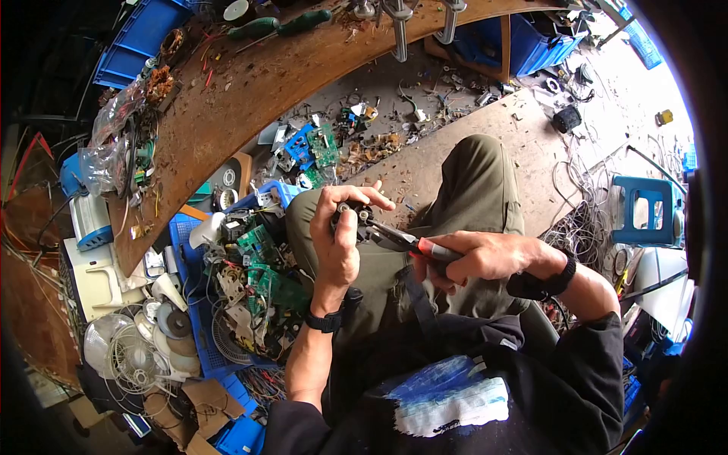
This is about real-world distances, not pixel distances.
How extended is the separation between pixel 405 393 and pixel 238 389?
1527mm

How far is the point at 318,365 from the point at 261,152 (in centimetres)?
106.5

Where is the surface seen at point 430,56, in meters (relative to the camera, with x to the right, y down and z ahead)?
(0.395, -0.827, 0.846)

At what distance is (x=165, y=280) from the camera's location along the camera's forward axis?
82.5cm

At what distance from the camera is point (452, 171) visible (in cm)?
47.5

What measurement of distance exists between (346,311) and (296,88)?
35.1 cm

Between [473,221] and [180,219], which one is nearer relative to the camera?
[473,221]

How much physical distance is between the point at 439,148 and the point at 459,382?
842 mm

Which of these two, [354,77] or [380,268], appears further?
[354,77]

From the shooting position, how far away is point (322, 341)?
32.2 centimetres

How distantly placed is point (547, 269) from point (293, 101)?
0.384m

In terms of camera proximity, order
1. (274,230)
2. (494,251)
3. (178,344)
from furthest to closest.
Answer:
(178,344) > (274,230) > (494,251)

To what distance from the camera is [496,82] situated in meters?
0.780

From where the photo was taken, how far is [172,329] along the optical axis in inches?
32.43

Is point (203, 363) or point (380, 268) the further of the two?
point (203, 363)

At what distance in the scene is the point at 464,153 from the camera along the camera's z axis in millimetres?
438

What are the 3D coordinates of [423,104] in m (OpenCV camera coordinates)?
(0.330, -0.546, 0.894)

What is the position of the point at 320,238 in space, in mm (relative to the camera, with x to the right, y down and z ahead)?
(-31, 12, 253)

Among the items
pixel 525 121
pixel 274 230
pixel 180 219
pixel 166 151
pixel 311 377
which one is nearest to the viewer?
pixel 311 377

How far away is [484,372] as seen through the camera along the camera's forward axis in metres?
0.258

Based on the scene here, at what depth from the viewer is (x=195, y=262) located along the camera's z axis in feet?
3.221

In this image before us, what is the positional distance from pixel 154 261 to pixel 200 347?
0.505 metres

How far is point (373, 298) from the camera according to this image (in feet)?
1.393
